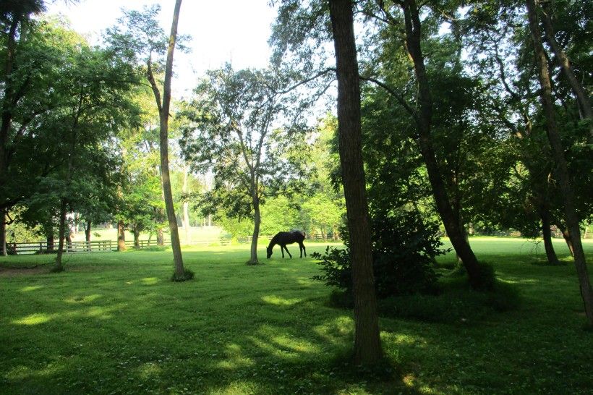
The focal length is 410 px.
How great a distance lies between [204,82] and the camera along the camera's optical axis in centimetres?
2195

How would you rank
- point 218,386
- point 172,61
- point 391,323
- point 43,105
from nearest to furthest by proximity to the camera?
point 218,386 < point 391,323 < point 172,61 < point 43,105

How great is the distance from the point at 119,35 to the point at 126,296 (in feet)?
33.9

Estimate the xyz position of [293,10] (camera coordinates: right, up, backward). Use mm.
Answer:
(-56, 4147, -9117)

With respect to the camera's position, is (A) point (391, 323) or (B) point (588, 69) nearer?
(A) point (391, 323)

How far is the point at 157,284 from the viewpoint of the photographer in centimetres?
1491

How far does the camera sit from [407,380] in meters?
5.62

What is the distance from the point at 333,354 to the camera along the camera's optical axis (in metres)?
6.46

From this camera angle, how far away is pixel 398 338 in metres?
7.46

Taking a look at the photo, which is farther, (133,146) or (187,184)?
(187,184)

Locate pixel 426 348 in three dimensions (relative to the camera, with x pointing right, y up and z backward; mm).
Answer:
(2186, -2540, -6922)

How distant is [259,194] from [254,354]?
18.5m

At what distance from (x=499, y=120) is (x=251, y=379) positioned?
11567mm

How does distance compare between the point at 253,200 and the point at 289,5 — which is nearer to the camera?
the point at 289,5

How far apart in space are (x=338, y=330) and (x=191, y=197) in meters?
17.9

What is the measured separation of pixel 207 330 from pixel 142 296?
5.09m

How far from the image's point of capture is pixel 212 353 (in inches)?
266

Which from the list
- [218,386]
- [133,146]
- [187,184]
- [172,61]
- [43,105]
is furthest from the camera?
[187,184]

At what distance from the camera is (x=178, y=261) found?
1578 centimetres

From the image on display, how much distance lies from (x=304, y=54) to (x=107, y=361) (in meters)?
7.95

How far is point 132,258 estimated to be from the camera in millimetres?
29531

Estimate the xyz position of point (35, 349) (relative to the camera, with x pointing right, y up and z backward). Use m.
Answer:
(-4.53, -2.64, -7.12)

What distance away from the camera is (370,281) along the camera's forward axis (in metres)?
5.81
